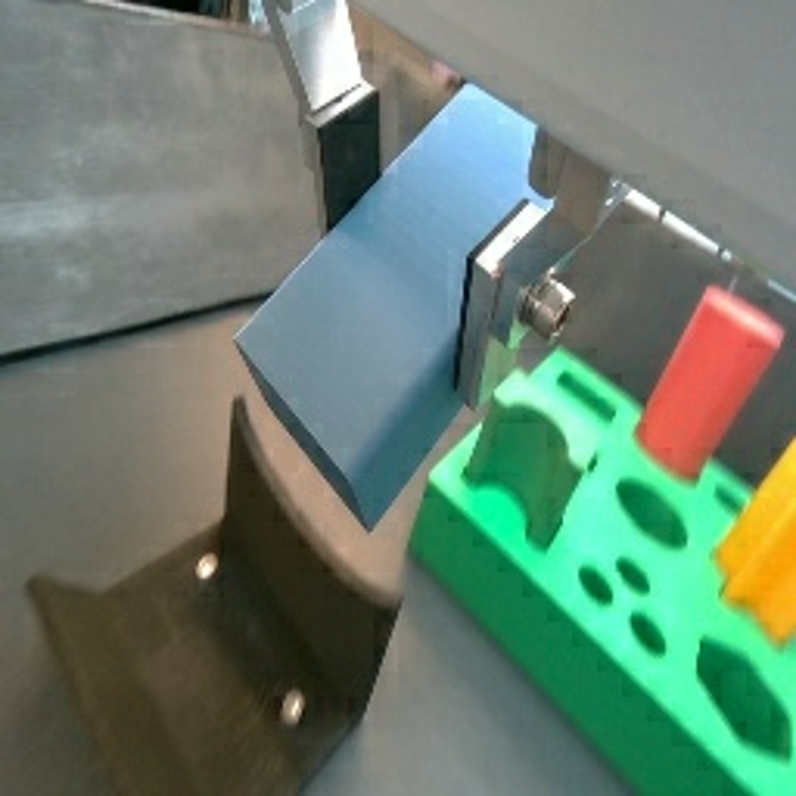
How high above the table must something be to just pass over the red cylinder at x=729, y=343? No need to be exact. It reaches 150 mm.
